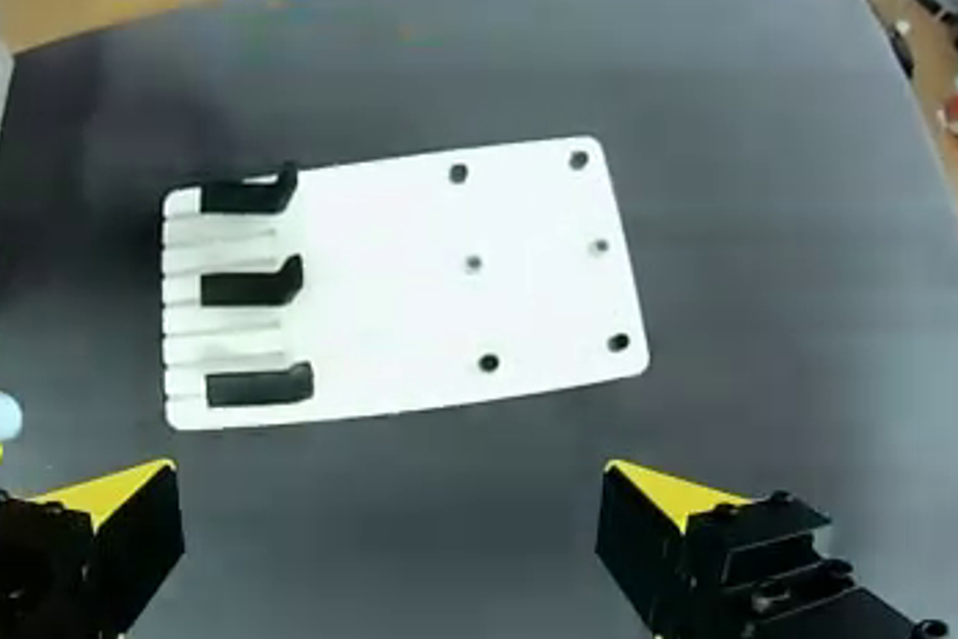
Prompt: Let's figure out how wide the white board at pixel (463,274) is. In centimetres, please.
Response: Probably around 15.8 centimetres.

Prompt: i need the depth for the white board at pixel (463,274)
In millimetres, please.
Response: 353 millimetres.

